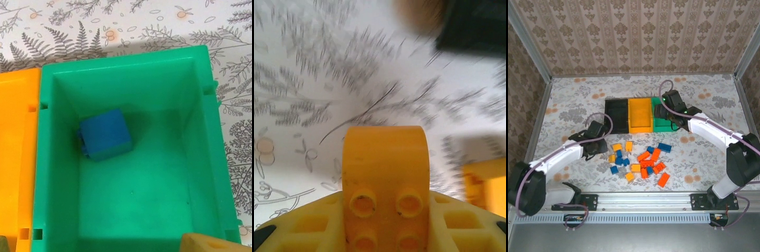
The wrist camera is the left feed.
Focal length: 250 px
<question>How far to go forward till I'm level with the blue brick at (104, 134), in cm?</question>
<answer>Approximately 13.0 cm.</answer>
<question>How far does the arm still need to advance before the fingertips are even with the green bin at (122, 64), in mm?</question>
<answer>Something like 118 mm.</answer>
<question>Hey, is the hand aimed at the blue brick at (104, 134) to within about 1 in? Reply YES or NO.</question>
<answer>YES.</answer>
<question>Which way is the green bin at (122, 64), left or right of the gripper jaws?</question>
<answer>Easy: right.</answer>
